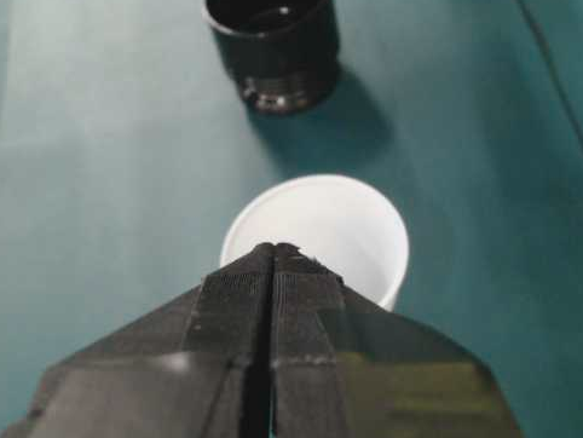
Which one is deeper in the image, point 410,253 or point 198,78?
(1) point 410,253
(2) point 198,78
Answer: 2
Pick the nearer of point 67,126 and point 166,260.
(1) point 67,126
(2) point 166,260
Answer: 2
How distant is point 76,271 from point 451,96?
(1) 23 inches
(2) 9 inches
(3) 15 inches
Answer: 2
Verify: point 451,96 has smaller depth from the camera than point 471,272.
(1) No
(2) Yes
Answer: 1
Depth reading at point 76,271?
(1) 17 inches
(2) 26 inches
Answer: 1
